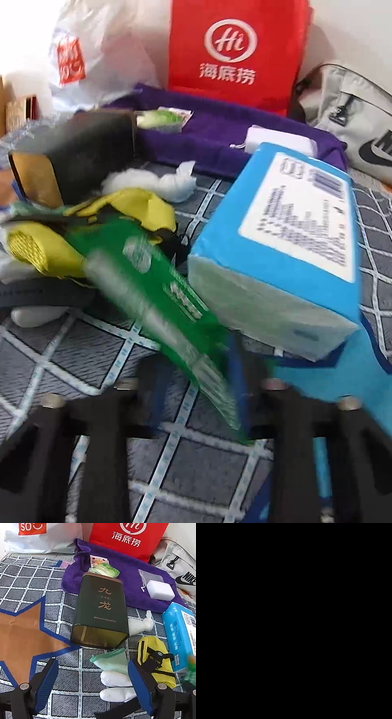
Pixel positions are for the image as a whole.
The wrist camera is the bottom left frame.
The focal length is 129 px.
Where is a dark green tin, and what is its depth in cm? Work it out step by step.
Location: (101, 608)
Edge pixels: (76, 607), (127, 616)
Span in pixels = √((127 − 76)² + (616 − 607)²) = 52 px
True span ≈ 7.7 cm
Distance from the camera = focal length × true span ÷ span in pixels = 129 × 7.7 ÷ 52 = 19.1 cm
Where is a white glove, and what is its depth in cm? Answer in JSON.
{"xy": [116, 685], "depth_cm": 16.6}
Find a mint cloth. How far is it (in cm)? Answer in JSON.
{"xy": [112, 660], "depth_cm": 19.4}
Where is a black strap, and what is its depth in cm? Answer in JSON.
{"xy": [116, 712], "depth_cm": 15.7}
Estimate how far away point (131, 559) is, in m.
0.38
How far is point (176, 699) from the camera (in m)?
0.06
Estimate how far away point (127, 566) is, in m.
0.39
